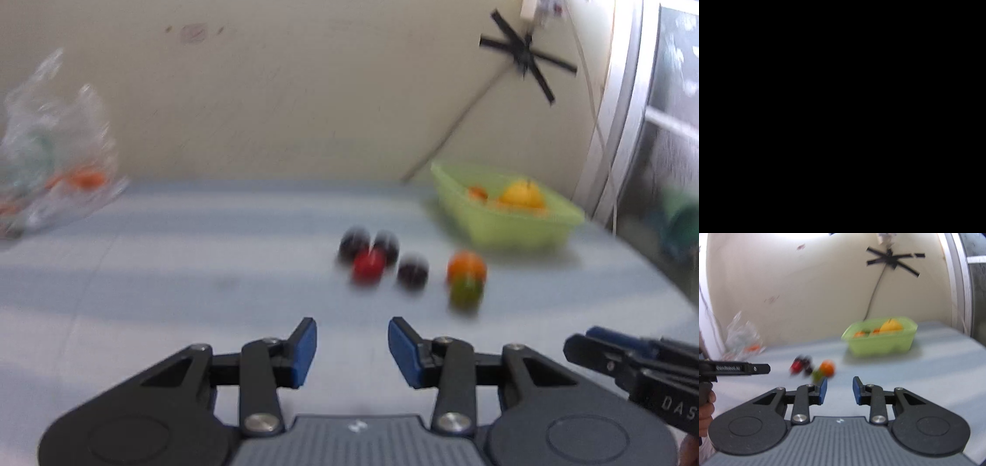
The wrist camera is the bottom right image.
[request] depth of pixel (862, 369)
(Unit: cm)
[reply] 25.9 centimeters
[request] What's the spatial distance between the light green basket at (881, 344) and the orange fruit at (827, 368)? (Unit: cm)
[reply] 12.1 centimeters
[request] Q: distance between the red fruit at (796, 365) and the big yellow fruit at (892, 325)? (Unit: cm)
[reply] 24.6 centimeters
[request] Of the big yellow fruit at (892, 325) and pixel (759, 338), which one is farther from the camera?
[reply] Pixel (759, 338)
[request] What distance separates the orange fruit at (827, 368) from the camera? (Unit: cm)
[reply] 25.4 centimeters
